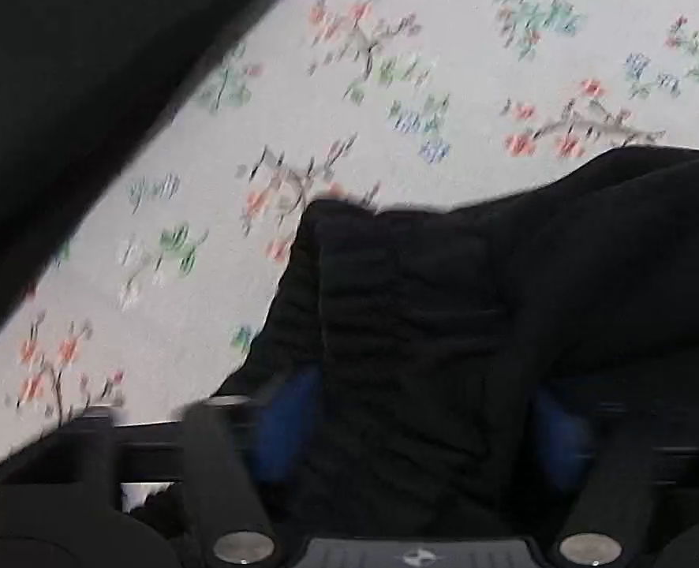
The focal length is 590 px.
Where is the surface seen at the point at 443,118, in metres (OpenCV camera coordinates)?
(0.035, -0.063, 0.215)

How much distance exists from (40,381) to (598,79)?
0.244m

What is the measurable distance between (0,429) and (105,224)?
0.300 feet

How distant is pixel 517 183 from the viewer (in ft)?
0.636

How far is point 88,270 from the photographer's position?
8.33 inches

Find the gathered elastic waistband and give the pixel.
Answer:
(404,270)

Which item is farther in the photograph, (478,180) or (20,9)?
(20,9)

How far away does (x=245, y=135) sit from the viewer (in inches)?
9.07

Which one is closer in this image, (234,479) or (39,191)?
(234,479)

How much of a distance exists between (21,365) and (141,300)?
56 millimetres

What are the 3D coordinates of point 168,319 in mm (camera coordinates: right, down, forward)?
(-62, 13, 194)

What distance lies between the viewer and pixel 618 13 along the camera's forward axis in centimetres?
23.0

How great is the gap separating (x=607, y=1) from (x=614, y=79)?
5.8 centimetres

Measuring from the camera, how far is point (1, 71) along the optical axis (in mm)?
210

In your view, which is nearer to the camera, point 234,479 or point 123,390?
point 234,479

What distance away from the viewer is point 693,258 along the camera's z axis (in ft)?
0.421

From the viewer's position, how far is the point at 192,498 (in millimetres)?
76

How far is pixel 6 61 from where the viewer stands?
0.700ft
